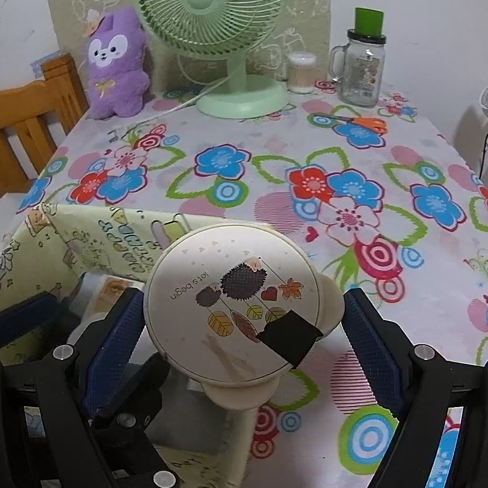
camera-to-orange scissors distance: 437 millimeters.
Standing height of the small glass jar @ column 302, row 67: 74 millimeters.
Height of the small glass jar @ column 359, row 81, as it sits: 127 millimeters.
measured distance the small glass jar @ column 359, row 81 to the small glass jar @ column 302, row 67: 112 millimeters.
